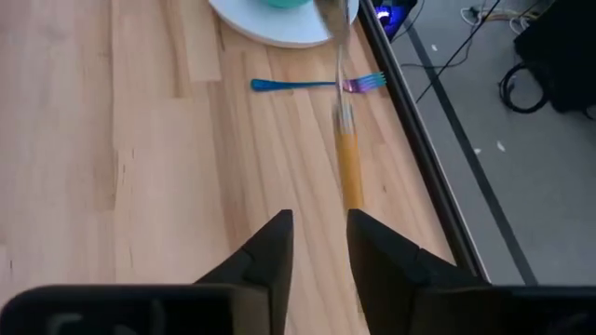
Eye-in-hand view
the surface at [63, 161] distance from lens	323 millimetres.
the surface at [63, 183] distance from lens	314 millimetres.
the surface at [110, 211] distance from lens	314 millimetres.
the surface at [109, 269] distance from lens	293 millimetres.
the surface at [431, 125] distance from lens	1624 millimetres.
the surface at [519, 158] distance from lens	1686 millimetres.
